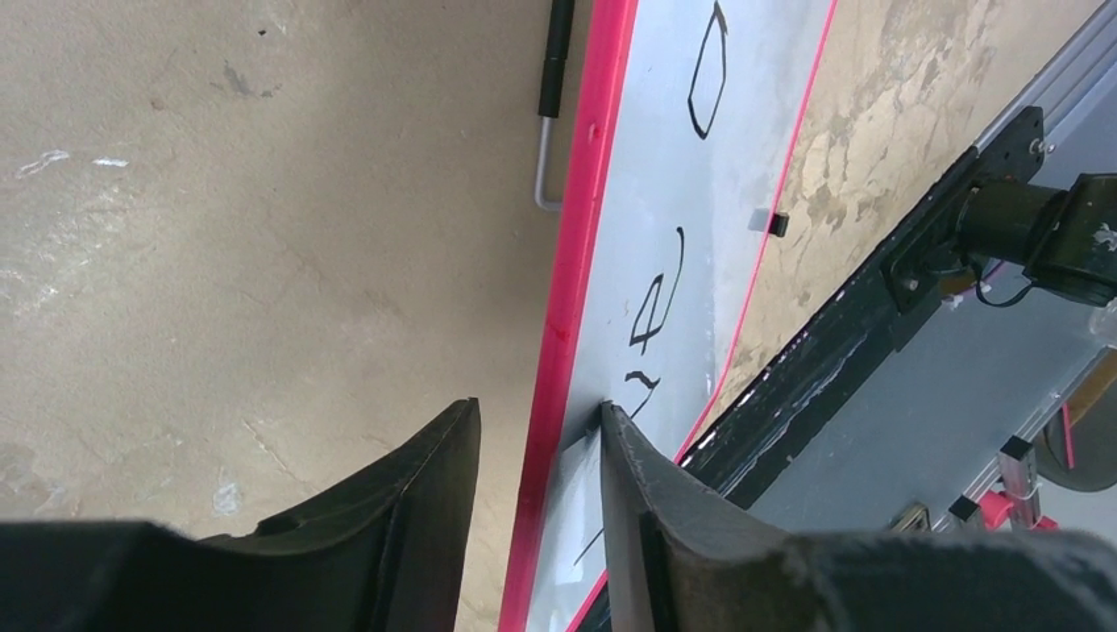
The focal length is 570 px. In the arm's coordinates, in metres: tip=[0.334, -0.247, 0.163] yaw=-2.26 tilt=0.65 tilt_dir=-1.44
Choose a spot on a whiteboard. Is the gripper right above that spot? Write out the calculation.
Whiteboard: pixel (700, 66)
Where the gripper would land: (536, 413)
Gap right in the picture: about 0.042 m
Gap up in the picture: about 0.084 m
Picture right, in the arm's axes = (cos(yaw), sin(yaw)) = (cos(-2.26), sin(-2.26)) = (-0.636, -0.772)
Picture up, in the arm's axes = (-sin(yaw), cos(yaw)) = (0.772, -0.636)
Move = gap right * picture right + gap up * picture up = 0.042 * (-0.636, -0.772) + 0.084 * (0.772, -0.636) = (0.038, -0.086) m
Target = tip + move = (0.334, -0.247) + (0.038, -0.086) = (0.372, -0.333) m
Distance to move = sqrt(0.038^2 + (-0.086)^2) = 0.094 m
Lined up (within 0.02 m)? 0.094 >= 0.02, so no
